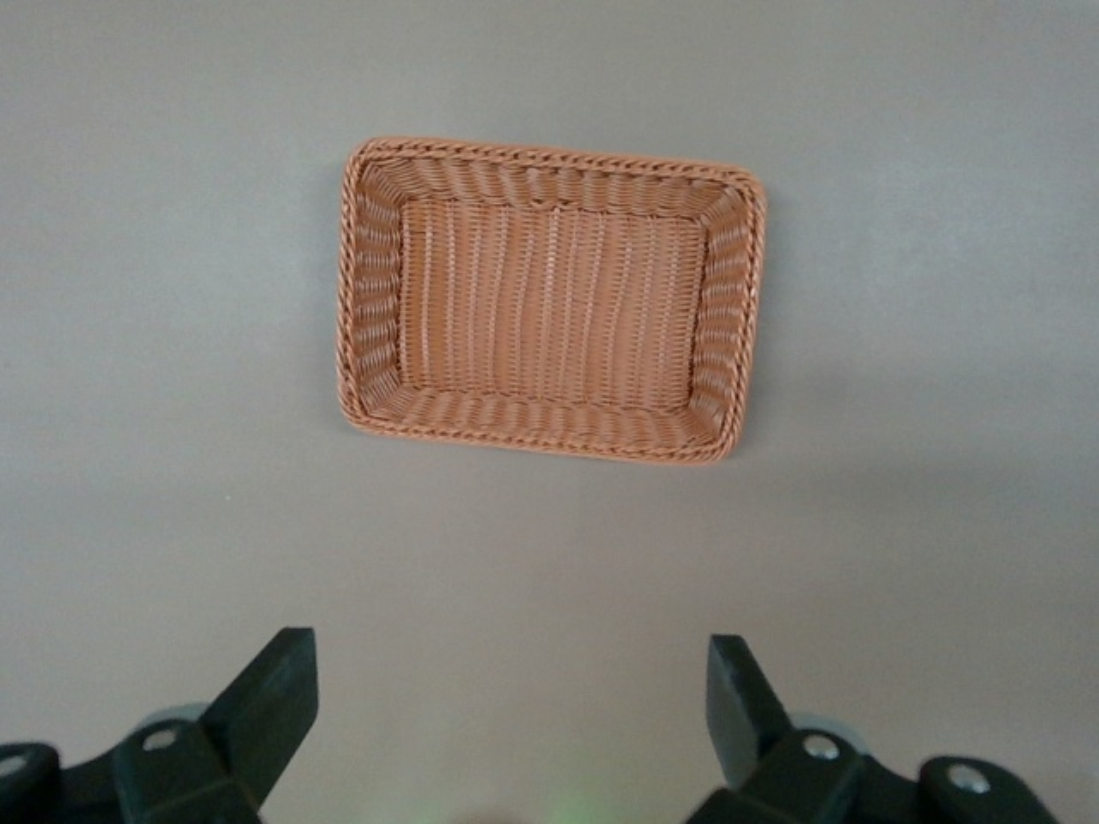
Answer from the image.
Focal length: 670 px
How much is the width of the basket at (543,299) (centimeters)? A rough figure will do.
I'd say 34 centimeters.

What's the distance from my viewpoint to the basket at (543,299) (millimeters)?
About 606 millimeters.

